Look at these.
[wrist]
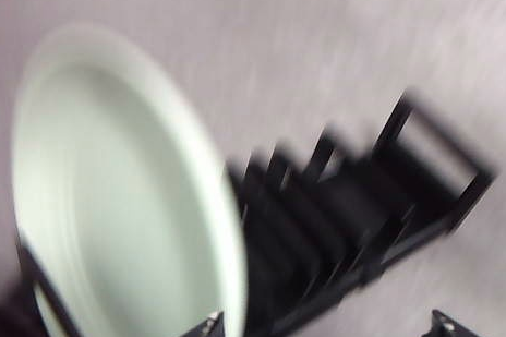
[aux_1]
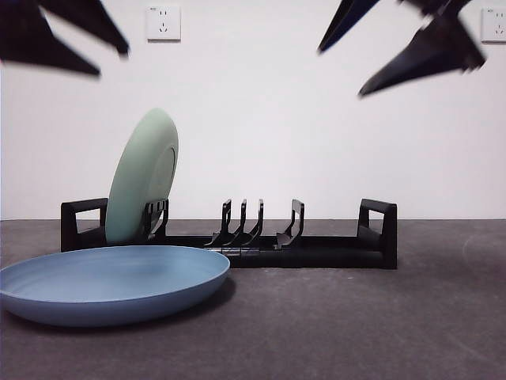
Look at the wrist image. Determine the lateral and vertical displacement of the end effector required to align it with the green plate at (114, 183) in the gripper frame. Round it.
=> Jog 12 cm left and 0 cm up.
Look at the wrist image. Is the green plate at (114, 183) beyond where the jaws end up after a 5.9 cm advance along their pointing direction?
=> Yep
